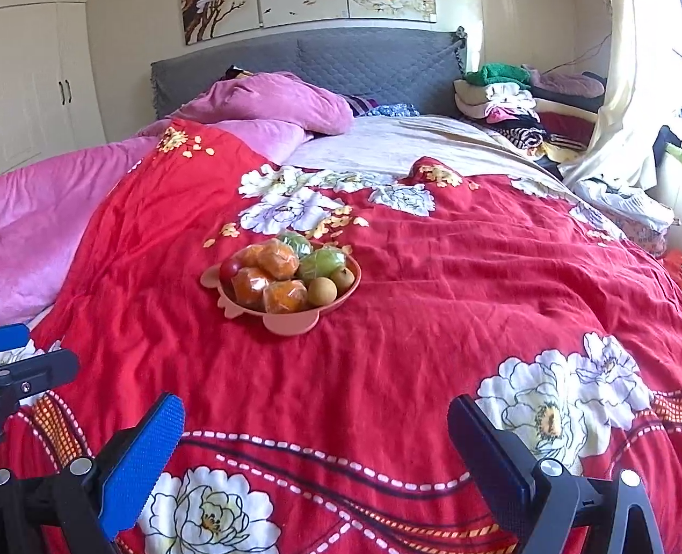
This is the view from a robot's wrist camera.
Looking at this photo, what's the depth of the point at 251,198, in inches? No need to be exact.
Around 22 inches.
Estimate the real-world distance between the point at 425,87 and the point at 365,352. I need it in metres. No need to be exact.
Roughly 2.06 metres.
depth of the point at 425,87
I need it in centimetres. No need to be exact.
Somewhere near 178 centimetres.
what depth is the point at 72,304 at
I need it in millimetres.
334 millimetres or so.
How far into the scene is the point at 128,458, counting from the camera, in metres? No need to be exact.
I'd estimate 0.07 metres.
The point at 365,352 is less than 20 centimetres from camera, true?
nope
